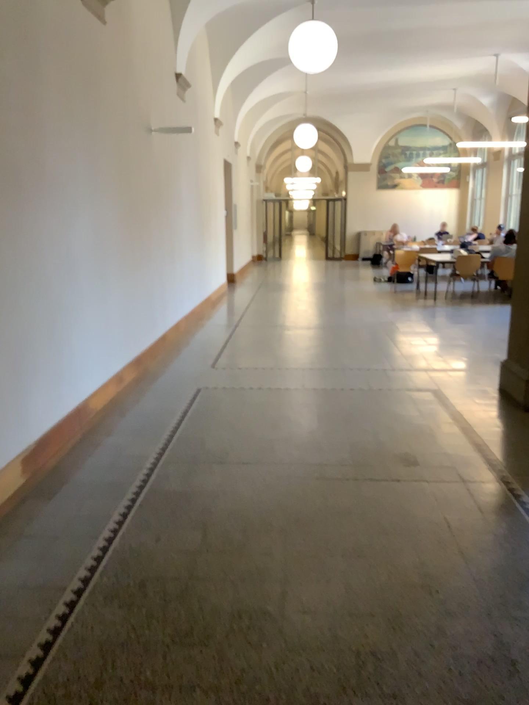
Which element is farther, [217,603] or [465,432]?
[465,432]

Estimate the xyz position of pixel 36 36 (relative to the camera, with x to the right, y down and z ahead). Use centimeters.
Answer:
(-132, -179, 343)

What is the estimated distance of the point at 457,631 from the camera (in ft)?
7.19

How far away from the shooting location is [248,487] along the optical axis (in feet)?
11.1

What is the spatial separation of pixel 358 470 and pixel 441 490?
1.64 ft

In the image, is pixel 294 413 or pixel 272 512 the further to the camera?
pixel 294 413

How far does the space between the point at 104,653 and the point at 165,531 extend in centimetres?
83

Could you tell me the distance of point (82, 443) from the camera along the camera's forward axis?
160 inches

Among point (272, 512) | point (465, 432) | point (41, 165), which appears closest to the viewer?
point (272, 512)

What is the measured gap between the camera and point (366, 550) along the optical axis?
2725 mm

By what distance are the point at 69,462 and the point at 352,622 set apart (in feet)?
7.12

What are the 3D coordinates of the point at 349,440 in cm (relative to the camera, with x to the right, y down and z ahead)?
(59, 66, 407)

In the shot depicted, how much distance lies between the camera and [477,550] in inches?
107

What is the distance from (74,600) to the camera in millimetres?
2355

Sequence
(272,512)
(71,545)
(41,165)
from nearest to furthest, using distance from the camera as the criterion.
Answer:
1. (71,545)
2. (272,512)
3. (41,165)

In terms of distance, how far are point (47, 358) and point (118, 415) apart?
1122 millimetres

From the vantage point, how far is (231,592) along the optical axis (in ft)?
7.97

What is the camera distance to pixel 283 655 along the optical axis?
207cm

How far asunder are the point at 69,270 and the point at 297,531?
7.52ft

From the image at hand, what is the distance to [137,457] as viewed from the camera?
150 inches

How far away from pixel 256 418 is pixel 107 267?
1.70 metres

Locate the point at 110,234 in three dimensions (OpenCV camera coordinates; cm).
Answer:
(-124, -90, 482)
